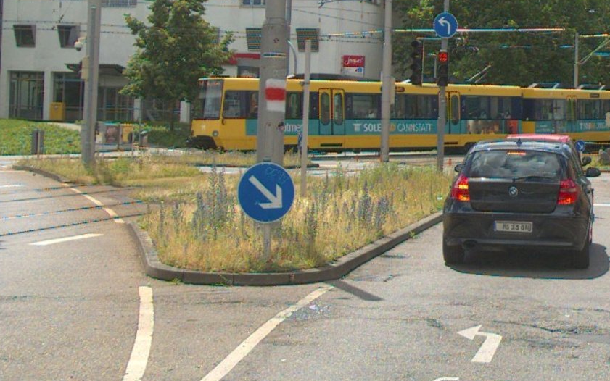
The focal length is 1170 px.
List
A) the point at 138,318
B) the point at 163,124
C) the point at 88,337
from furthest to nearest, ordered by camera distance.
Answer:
the point at 163,124, the point at 138,318, the point at 88,337

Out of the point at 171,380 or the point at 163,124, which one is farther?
the point at 163,124

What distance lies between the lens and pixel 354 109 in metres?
54.9

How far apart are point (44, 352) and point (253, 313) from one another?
201 centimetres

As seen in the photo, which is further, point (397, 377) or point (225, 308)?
point (225, 308)

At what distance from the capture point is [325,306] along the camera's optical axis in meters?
10.3

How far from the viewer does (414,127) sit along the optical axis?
57.1 m

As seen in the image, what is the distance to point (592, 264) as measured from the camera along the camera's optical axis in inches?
525

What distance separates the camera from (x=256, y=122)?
51946 mm

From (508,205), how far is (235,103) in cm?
3884

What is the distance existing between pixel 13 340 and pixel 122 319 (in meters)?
1.07

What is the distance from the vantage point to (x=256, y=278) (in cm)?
1174

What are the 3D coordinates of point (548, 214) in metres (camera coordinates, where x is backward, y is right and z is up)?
(-12.65, 2.66, -0.25)

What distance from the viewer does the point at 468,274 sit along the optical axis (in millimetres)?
12716

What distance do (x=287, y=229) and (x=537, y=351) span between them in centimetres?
618

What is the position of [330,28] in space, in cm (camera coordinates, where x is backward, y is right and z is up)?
(-7881, 167, 1037)

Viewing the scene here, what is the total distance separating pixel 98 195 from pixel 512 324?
56.2ft

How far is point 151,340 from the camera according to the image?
8.79 metres

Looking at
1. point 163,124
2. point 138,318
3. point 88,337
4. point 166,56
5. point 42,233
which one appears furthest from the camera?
point 163,124

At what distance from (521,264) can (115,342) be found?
6159mm

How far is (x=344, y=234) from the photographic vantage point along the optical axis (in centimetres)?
1447

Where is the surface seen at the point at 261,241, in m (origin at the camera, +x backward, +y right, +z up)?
(-12.47, -0.44, -0.51)

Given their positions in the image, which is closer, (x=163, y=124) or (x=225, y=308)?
(x=225, y=308)
